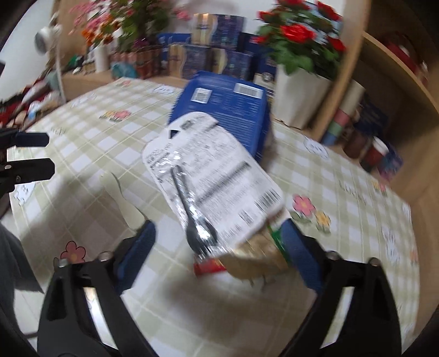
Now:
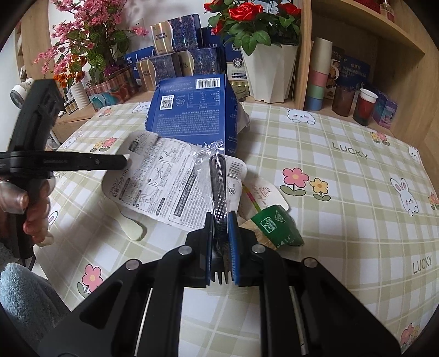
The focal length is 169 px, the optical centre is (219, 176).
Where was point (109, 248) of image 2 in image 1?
[100, 230]
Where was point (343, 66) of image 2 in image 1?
[364, 112]
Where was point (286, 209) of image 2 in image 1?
hidden
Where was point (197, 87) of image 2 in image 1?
[236, 91]
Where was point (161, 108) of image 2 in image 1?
[194, 99]
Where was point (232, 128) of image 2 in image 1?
[261, 143]
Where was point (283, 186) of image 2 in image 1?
[292, 211]
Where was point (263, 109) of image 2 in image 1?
[283, 130]
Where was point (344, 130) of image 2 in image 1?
[351, 172]
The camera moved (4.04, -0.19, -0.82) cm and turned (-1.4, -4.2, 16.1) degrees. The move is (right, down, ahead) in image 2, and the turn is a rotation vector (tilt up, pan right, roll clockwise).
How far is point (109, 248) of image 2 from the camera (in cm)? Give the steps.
Match in image 1: (100, 230)
Lens distortion: too large to triangulate
Depth by eye ≈ 17.1 cm
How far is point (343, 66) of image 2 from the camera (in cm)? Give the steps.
Match in image 1: (364, 112)
Lens distortion: too large to triangulate
Depth by eye ≈ 41.7 cm
